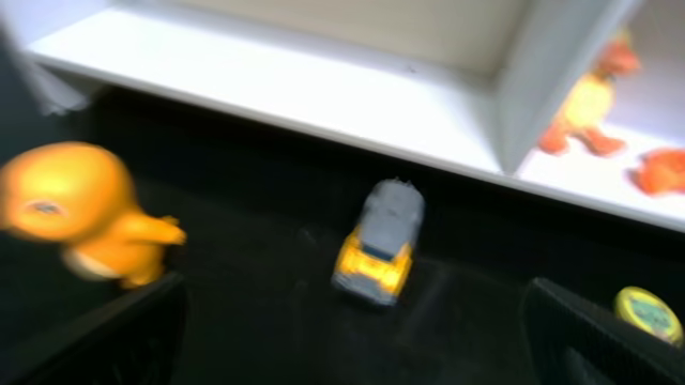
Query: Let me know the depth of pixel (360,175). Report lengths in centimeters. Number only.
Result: 44
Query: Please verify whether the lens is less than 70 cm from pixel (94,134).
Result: Yep.
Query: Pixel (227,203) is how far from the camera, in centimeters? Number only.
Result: 38
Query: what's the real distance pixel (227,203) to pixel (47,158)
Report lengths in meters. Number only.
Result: 0.18
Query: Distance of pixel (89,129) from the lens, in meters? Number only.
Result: 0.44
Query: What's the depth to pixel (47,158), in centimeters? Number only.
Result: 22
